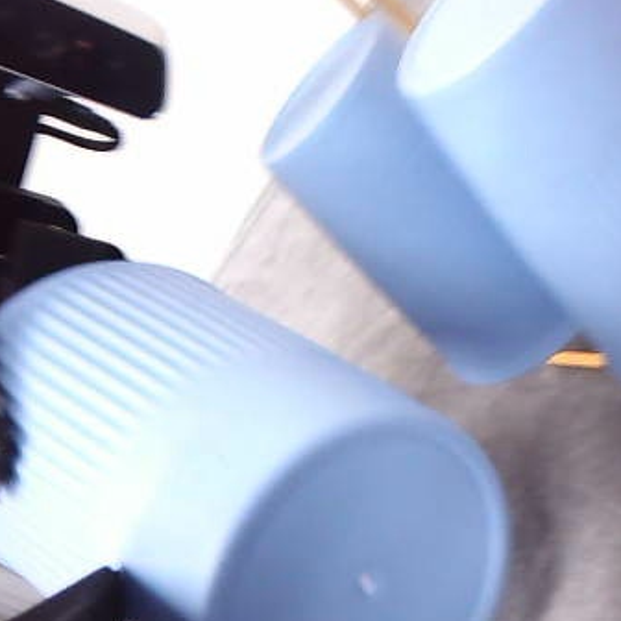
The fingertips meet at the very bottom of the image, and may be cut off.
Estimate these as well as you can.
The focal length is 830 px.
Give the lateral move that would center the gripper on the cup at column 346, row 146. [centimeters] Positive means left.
1.4

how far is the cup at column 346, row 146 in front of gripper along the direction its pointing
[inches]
5.7

